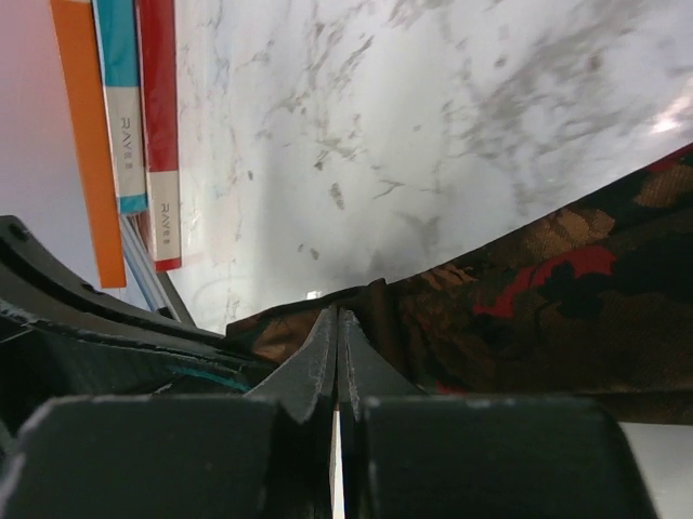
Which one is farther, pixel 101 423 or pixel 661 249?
pixel 661 249

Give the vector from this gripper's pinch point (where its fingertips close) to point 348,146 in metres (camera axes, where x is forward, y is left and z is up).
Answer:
(0.007, -0.003, 0.063)

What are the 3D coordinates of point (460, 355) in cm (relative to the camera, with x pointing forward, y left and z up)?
(12.1, -3.3, -2.7)

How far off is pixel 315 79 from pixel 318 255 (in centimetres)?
7.2

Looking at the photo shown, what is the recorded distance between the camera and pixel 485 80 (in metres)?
0.107

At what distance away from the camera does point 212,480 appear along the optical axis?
30 millimetres

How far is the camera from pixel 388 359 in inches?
5.40

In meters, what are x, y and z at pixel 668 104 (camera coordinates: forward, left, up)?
(0.079, -0.062, 0.030)

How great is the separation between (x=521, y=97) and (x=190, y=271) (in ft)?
1.000

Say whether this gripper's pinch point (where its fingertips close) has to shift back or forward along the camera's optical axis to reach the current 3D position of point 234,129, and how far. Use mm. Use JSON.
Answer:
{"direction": "forward", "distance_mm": 75}

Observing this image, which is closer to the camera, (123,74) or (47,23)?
(123,74)

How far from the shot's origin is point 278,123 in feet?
0.620

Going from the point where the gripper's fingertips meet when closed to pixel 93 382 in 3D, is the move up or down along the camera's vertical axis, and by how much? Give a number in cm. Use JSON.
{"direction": "down", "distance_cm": 2.1}

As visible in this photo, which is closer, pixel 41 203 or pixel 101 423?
pixel 101 423

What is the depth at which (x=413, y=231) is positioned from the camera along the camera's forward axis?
140 mm

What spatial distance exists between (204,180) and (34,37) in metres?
0.299

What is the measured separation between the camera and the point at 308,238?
0.191 metres

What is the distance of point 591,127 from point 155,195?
11.70 inches

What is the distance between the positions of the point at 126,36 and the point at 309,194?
6.65 inches

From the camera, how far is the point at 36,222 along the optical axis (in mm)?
523

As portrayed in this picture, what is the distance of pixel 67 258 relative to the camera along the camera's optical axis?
57.7cm

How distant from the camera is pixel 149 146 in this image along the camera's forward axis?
0.958 ft

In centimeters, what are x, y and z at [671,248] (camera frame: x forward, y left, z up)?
(7.8, -6.1, 0.2)

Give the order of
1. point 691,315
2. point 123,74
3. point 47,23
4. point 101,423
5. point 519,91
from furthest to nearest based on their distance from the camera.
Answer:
1. point 47,23
2. point 123,74
3. point 519,91
4. point 691,315
5. point 101,423

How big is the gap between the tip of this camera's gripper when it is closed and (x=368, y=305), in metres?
0.012

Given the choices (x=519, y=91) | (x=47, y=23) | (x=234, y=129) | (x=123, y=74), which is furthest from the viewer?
(x=47, y=23)
